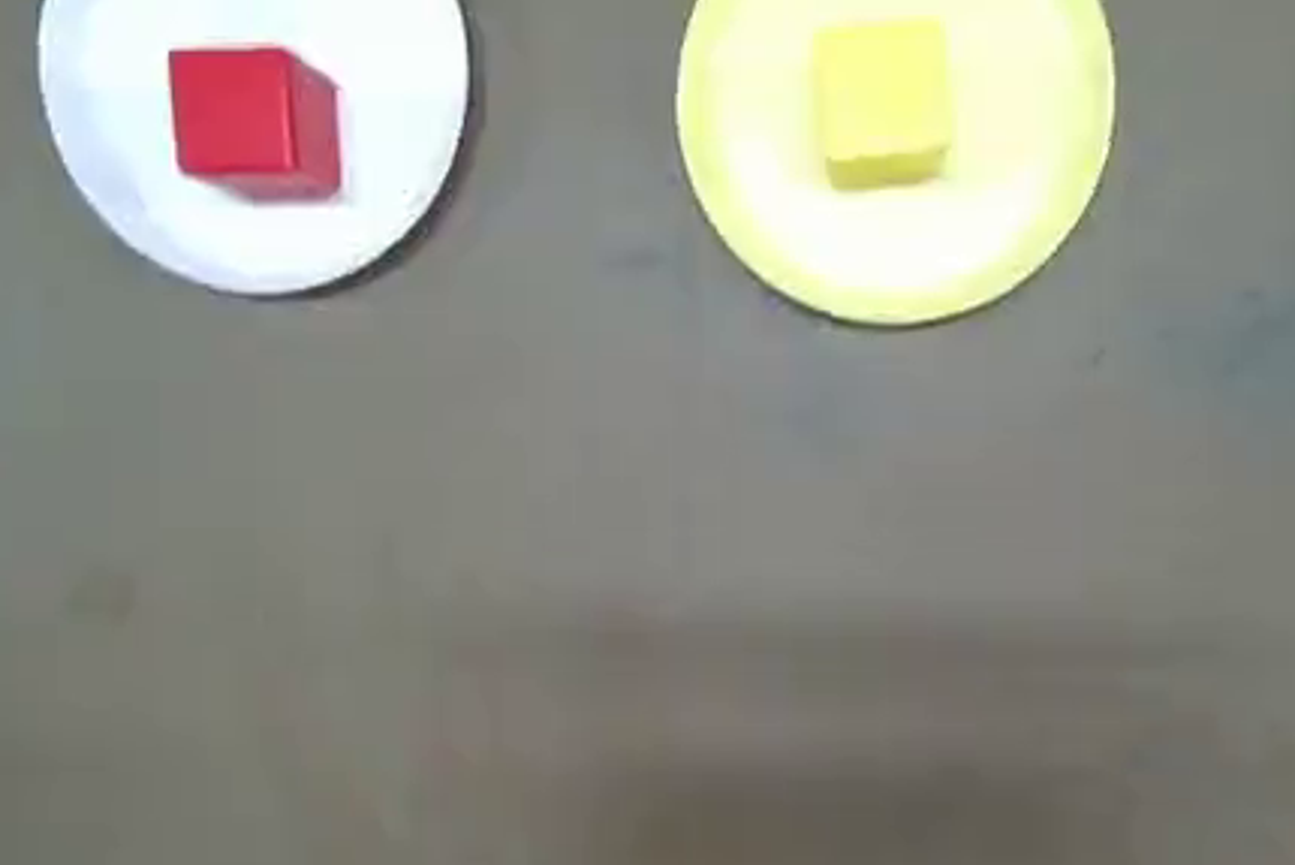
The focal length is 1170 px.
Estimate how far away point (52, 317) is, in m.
0.526
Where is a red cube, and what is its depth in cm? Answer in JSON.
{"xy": [257, 122], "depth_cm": 46.4}
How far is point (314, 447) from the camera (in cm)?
53.1
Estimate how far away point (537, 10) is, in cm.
50.3
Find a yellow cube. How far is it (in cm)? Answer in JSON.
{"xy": [880, 76], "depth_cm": 45.7}
